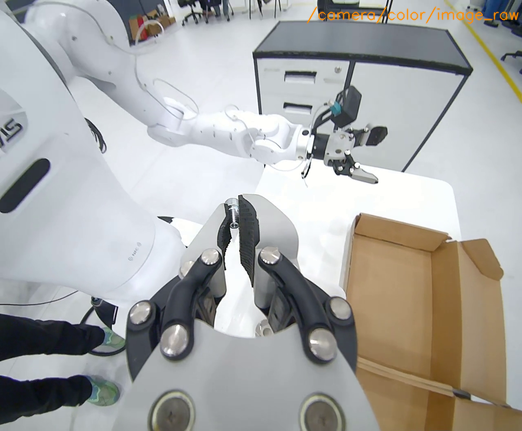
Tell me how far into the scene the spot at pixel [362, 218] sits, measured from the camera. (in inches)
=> approx. 19.4 in
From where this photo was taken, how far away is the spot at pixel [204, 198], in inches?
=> approx. 57.4 in
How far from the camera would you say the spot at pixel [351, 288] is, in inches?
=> approx. 18.1 in
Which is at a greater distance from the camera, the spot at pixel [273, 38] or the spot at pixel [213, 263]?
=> the spot at pixel [273, 38]
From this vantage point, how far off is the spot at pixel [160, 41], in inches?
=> approx. 129.7 in
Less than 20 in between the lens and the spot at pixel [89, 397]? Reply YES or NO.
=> NO
